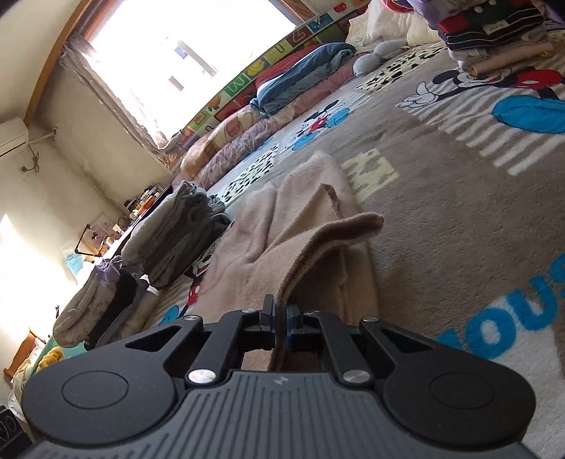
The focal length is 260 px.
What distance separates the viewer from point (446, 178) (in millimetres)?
198

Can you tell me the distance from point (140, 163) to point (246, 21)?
54.20 inches

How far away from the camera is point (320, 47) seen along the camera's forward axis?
3.448 feet

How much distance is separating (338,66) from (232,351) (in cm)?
128.9

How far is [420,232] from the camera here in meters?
0.184

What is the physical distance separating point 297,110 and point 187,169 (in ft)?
2.454

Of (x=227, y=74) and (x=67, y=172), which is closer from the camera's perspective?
(x=227, y=74)

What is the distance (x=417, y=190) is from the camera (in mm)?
218

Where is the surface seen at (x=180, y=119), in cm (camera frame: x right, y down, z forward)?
(-70.4, -85.4, 165.6)

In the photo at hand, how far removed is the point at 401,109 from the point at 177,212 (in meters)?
0.496

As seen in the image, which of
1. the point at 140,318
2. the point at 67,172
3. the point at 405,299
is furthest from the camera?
the point at 67,172

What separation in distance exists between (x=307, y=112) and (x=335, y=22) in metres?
0.845

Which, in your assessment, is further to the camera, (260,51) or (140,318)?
(260,51)

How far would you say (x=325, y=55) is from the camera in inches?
40.07

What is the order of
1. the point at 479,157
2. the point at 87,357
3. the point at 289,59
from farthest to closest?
the point at 289,59 > the point at 479,157 > the point at 87,357

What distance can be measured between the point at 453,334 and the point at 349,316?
0.062m

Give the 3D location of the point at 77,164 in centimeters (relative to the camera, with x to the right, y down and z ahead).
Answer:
(-191.6, -70.9, 188.8)

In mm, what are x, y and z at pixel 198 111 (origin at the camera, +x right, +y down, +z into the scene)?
(-543, -849, 1561)

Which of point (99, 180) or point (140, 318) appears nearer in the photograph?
point (140, 318)

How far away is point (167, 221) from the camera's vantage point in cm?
55.6

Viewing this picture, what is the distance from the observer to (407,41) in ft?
2.278

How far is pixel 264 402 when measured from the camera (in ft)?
0.164

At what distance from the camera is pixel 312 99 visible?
1072 mm
